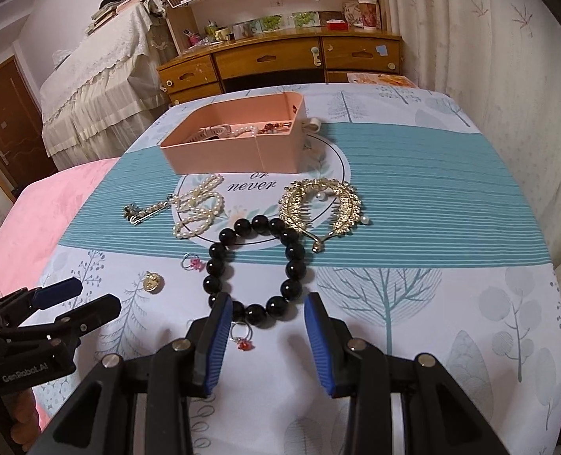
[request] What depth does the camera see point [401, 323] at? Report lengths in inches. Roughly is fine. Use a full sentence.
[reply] Relative to the camera, point [401, 323] sits at a depth of 5 in.
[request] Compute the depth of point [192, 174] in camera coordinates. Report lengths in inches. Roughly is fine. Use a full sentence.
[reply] Seen from the camera, point [192, 174] lies at a depth of 11 in.
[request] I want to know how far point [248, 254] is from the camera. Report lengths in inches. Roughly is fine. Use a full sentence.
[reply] The depth of point [248, 254] is 8 in.
